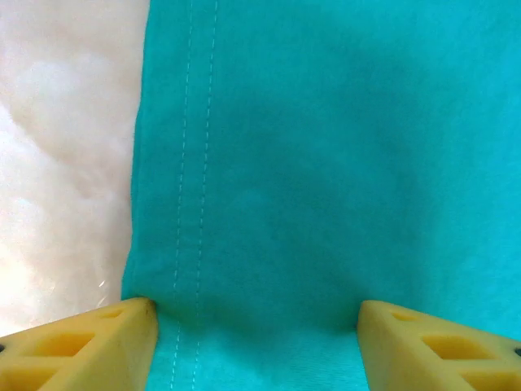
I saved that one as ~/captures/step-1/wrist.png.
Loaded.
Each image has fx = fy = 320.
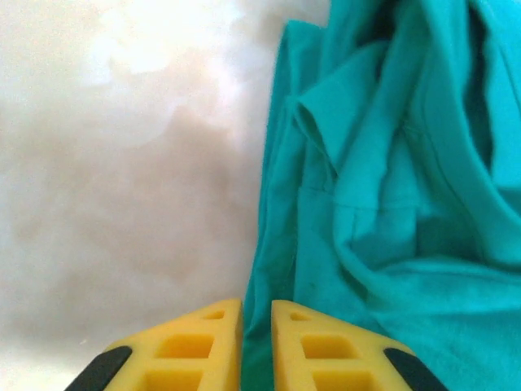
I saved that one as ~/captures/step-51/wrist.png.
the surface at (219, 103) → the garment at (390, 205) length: 6.9 centimetres
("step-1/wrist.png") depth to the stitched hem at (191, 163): 8.7 centimetres
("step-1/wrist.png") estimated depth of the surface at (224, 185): 8.8 centimetres
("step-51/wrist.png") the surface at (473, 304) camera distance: 9.8 centimetres
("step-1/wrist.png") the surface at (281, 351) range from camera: 9.7 centimetres
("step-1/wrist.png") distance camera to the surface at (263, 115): 8.6 centimetres
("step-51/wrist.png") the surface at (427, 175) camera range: 10.4 centimetres
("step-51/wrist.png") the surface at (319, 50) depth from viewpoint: 11.5 centimetres
